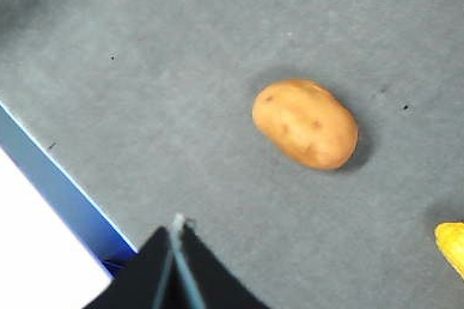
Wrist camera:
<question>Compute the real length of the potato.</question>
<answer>90 mm</answer>
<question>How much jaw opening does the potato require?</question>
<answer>62 mm</answer>
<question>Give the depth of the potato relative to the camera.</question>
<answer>426 mm</answer>
